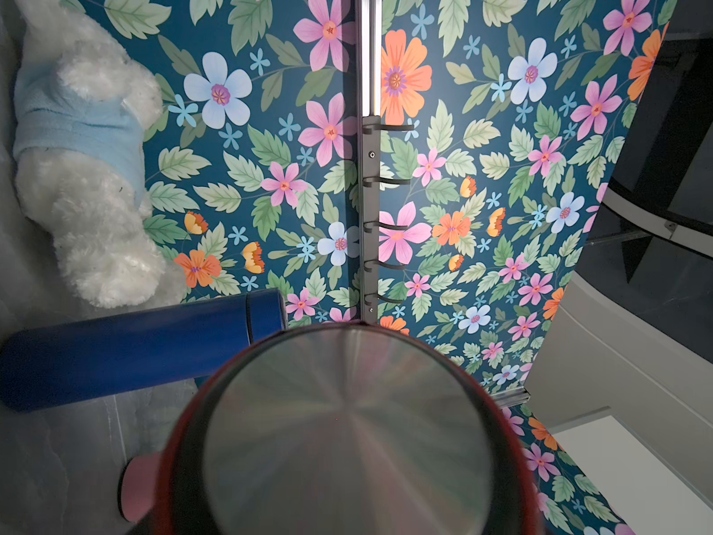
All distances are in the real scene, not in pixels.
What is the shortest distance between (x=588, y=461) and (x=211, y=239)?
1268 mm

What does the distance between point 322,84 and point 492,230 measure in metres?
0.435

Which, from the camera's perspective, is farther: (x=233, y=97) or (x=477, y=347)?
(x=477, y=347)

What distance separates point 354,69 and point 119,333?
1.406ft

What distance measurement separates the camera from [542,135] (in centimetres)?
57.1

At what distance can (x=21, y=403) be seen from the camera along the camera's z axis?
21.9 cm

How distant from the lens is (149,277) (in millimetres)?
236

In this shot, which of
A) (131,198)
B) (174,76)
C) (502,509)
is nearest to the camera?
(502,509)

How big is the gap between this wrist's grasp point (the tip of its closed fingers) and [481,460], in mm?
48

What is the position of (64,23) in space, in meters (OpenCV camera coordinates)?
(-0.267, -0.210, 0.264)

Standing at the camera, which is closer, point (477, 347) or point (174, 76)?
point (174, 76)

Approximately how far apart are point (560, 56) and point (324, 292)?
0.564 m

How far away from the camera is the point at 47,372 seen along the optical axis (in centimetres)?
22.2

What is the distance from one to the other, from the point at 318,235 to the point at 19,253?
380 millimetres

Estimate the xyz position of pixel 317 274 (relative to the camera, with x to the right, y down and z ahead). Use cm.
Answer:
(-8.0, 1.3, 59.3)

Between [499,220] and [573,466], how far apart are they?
0.730 metres

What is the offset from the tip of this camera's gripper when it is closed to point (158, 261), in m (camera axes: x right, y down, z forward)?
(-0.162, -0.056, 0.149)

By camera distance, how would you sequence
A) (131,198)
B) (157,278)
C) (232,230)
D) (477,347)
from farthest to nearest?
(477,347), (232,230), (131,198), (157,278)

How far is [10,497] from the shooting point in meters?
0.212

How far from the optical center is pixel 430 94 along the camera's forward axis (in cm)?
48.5

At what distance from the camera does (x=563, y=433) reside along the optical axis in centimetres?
104.5

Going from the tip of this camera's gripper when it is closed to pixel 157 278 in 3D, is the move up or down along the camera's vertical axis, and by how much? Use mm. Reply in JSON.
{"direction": "up", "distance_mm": 42}

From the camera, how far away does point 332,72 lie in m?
0.438

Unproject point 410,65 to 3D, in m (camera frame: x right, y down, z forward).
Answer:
(0.081, -0.288, 0.459)

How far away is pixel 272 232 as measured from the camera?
529 mm

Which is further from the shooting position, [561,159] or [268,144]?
[561,159]

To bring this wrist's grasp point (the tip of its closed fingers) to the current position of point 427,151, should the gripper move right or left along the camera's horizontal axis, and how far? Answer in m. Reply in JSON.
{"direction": "right", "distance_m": 0.125}
